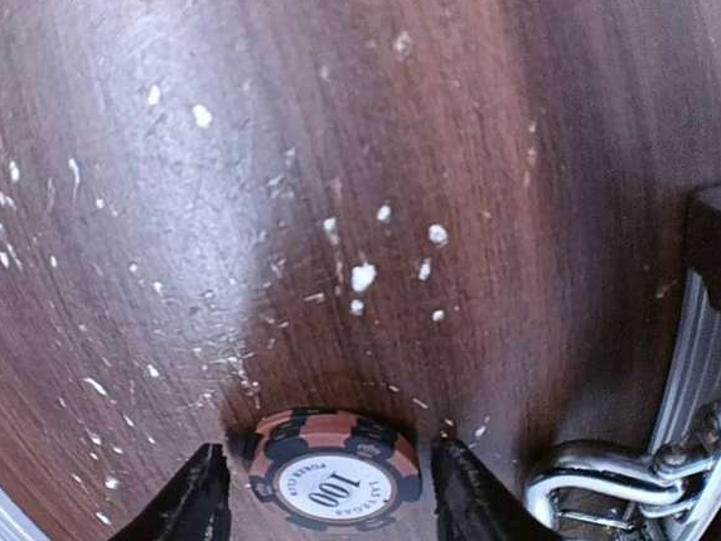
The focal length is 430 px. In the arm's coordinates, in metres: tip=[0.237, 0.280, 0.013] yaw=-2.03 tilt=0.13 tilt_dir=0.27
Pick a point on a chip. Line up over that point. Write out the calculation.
Chip: at (334, 468)
Spot straight below the gripper: (332, 464)
Gap right in the picture ≈ 0.001 m
Gap up in the picture ≈ 0.007 m
Picture right, in the arm's axes = (cos(yaw), sin(yaw)) = (cos(-2.03), sin(-2.03)) = (-0.443, -0.896)
Picture up, in the arm's axes = (-sin(yaw), cos(yaw)) = (0.896, -0.443)
Move = gap right × picture right + gap up × picture up = 0.001 × (-0.443, -0.896) + 0.007 × (0.896, -0.443) = (0.006, -0.004) m
Goal = tip + move = (0.237, 0.280) + (0.006, -0.004) = (0.243, 0.276) m
Length of the move = √(0.006² + (-0.004)²) = 0.007 m
Lined up to begin with (within 0.02 m)? 0.007 < 0.02, so yes
